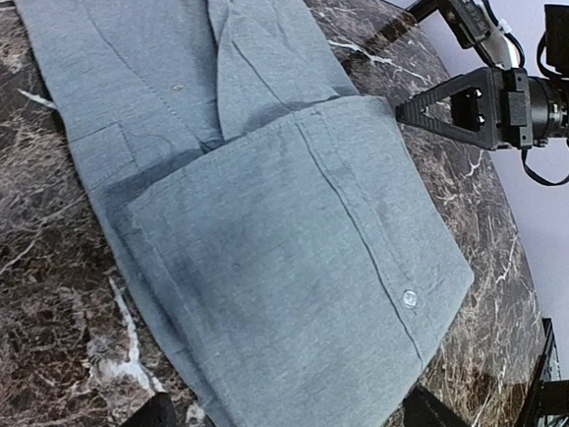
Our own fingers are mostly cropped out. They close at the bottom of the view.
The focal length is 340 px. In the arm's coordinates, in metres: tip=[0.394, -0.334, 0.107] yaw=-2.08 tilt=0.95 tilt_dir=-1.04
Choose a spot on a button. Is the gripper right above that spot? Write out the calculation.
Button: at (408, 295)
Where the gripper would land: (202, 386)
Gap right in the image ≈ 0.140 m
Gap up in the image ≈ 0.053 m
Image right, in the arm's axes = (cos(yaw), sin(yaw)) = (cos(-2.08), sin(-2.08)) = (-0.487, -0.873)
Image up, in the arm's axes = (-sin(yaw), cos(yaw)) = (0.873, -0.487)
Move = gap right × image right + gap up × image up = 0.140 × (-0.487, -0.873) + 0.053 × (0.873, -0.487) = (-0.022, -0.148) m
Goal = tip + move = (0.394, -0.334) + (-0.022, -0.148) = (0.372, -0.482) m
Length of the move = √((-0.022)² + (-0.148)²) = 0.150 m
Lined up (within 0.02 m)? 0.150 ≥ 0.02, so no
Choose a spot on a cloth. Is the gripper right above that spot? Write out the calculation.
Cloth: at (295, 269)
Where the gripper would land: (202, 386)
Gap right in the image ≈ 0.045 m
Gap up in the image ≈ 0.062 m
Image right, in the arm's axes = (cos(yaw), sin(yaw)) = (cos(-2.08), sin(-2.08)) = (-0.487, -0.873)
Image up, in the arm's axes = (-sin(yaw), cos(yaw)) = (0.873, -0.487)
Move = gap right × image right + gap up × image up = 0.045 × (-0.487, -0.873) + 0.062 × (0.873, -0.487) = (0.032, -0.069) m
Goal = tip + move = (0.394, -0.334) + (0.032, -0.069) = (0.426, -0.403) m
Length of the move = √(0.032² + (-0.069)²) = 0.076 m
Lined up (within 0.02 m)? 0.076 ≥ 0.02, so no
